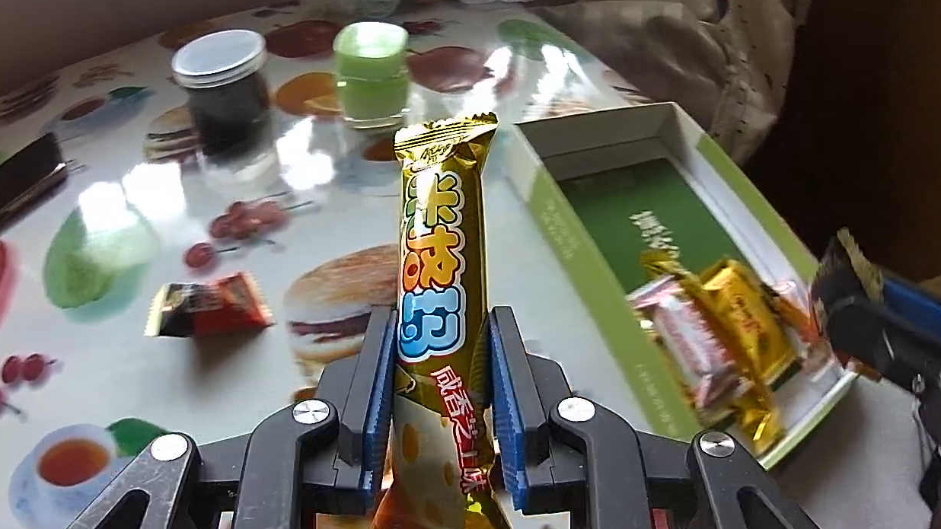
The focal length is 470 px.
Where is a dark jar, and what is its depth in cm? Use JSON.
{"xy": [224, 96], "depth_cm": 30.3}
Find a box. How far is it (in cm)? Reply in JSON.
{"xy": [654, 225], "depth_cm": 28.3}
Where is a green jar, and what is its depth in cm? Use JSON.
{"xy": [370, 77], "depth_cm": 30.6}
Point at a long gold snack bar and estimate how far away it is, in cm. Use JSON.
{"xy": [444, 271], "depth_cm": 11.4}
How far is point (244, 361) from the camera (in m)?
0.209
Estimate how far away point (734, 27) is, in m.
0.525
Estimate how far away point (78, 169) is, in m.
0.292
